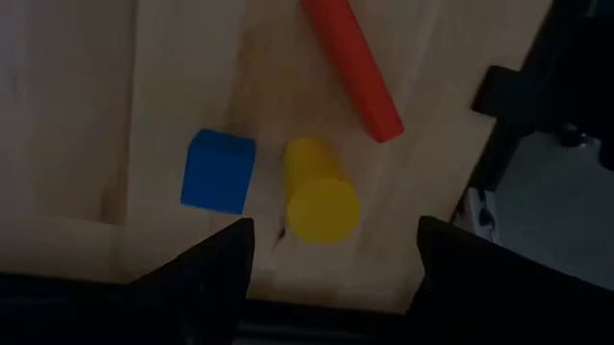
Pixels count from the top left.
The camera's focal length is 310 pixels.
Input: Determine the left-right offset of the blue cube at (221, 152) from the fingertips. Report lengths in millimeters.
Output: left by 49 mm
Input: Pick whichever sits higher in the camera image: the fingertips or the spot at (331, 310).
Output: the fingertips
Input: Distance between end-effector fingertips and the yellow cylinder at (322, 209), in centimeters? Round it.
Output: 1 cm
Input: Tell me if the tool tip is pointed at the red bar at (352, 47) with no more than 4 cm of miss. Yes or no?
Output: no
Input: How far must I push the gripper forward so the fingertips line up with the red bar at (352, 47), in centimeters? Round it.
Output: 4 cm
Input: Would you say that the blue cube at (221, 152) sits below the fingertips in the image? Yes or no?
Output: no
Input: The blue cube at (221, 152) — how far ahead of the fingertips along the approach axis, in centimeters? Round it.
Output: 3 cm
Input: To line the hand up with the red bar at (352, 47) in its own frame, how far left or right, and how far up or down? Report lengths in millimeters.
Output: right by 8 mm; up by 61 mm
